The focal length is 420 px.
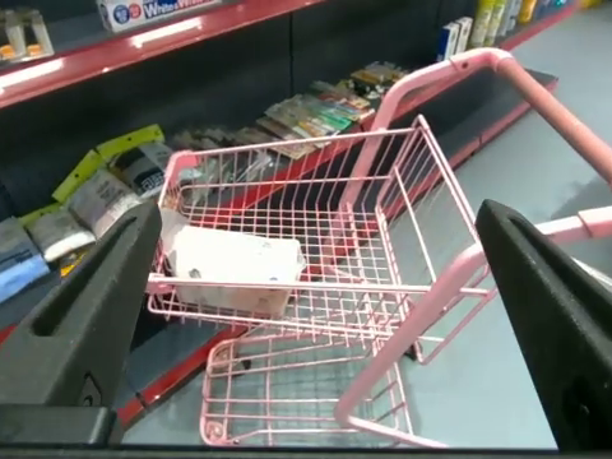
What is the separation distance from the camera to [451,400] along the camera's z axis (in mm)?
1168

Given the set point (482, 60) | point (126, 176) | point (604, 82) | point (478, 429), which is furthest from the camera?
point (604, 82)

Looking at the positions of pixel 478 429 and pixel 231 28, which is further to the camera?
pixel 478 429

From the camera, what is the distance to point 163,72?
1.00m

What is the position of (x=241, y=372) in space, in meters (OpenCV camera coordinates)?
(-0.180, 0.398, 1.144)

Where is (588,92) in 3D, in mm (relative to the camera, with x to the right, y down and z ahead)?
(1515, -739, 2317)

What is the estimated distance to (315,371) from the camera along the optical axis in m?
1.19

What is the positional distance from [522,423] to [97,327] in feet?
4.32

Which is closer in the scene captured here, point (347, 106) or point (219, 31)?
point (219, 31)

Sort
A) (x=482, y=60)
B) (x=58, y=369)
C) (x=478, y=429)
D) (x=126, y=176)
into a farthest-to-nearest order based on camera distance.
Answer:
1. (x=478, y=429)
2. (x=126, y=176)
3. (x=482, y=60)
4. (x=58, y=369)

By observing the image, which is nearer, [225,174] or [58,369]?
[58,369]

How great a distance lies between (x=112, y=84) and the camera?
928mm

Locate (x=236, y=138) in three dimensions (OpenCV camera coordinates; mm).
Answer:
(-191, -247, 1126)

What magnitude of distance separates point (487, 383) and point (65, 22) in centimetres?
132.0

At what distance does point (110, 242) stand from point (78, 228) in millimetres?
882

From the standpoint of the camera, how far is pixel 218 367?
3.685 feet

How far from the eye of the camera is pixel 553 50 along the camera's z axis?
2.65 m

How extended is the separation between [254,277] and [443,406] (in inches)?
34.29

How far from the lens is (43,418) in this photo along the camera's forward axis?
0.06 metres

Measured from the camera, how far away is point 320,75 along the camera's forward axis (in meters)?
1.39

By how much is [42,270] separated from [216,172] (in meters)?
0.42

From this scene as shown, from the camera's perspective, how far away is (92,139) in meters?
0.95

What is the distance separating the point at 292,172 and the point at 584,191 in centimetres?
134.0
